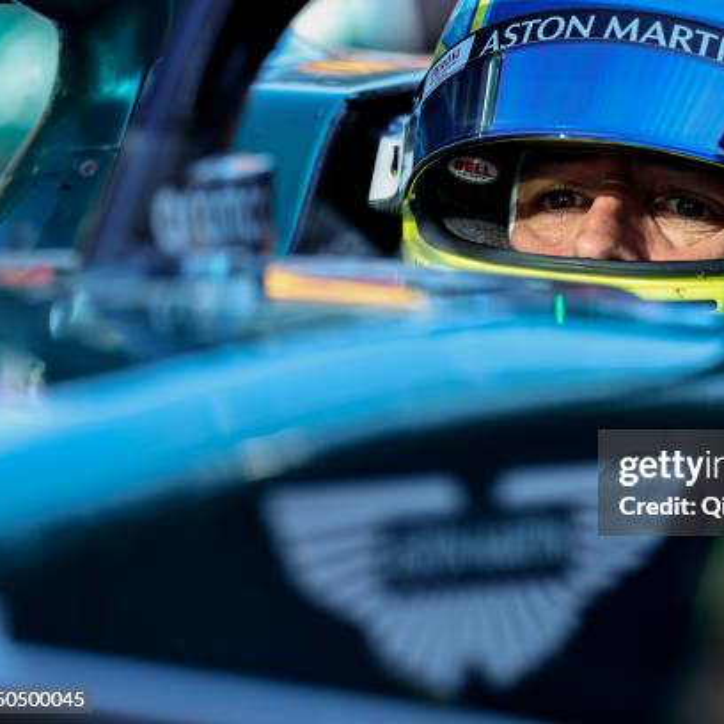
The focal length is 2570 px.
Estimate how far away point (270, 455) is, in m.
1.057
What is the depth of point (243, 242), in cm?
118.9
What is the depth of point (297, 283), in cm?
117.4
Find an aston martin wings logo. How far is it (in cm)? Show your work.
Pixel: (453, 566)
Edge pixels: (275, 549), (637, 566)
Apparent size = sqrt((637 - 275)^2 + (566 - 549)^2) = 362 px
Actual size: about 14.9 cm
Depth = focal length * actual size / apparent size = 2570 * 14.9 / 362 = 105.8 cm
